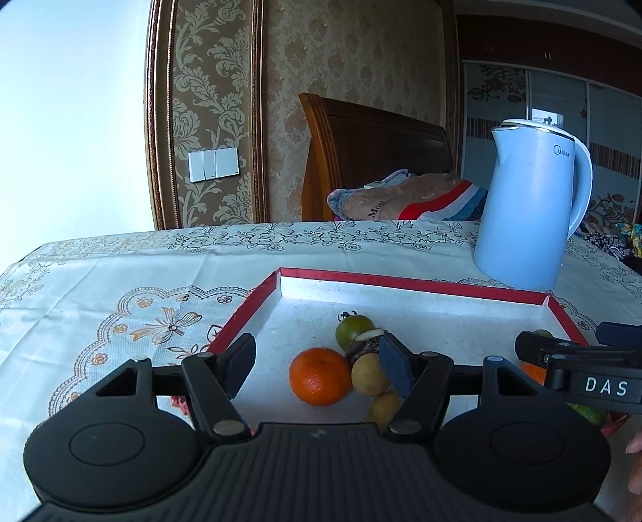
The nearer to the camera, of the green fruit at pixel 353,329 and the patterned tablecloth at pixel 120,289, is the green fruit.
Of the pair the tall light-blue kettle at pixel 530,217 and the wooden chair at pixel 373,153, the one farther out is the wooden chair.
From where the picture was taken, the dark brown cut fruit at pixel 367,343 is about 20.7 cm away.
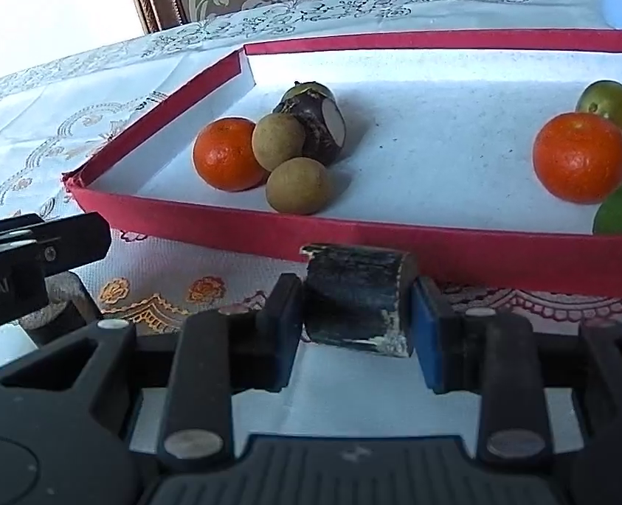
The nearer to the camera, of the mandarin at pixel 228,155 and the red tray at pixel 519,269, is the red tray.
Of the pair the spot at 551,349 and the green fruit at pixel 309,98, the one farther out is the green fruit at pixel 309,98.
From where the picture was taken, the spot at 174,243 is about 28.2 cm away.
